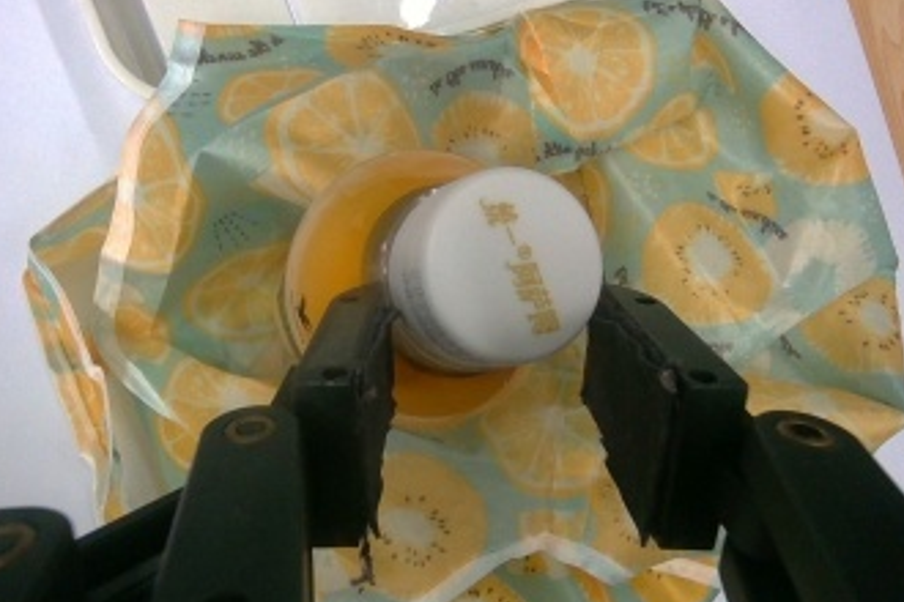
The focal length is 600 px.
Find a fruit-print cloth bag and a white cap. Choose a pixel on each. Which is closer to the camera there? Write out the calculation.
Fruit-print cloth bag: at (620, 94), depth: about 20.9 cm
White cap: at (494, 255), depth: about 8.7 cm
Depths: 8.7 < 20.9
Closer: white cap
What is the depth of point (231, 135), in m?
0.158
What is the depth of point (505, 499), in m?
0.183
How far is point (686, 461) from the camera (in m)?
0.076
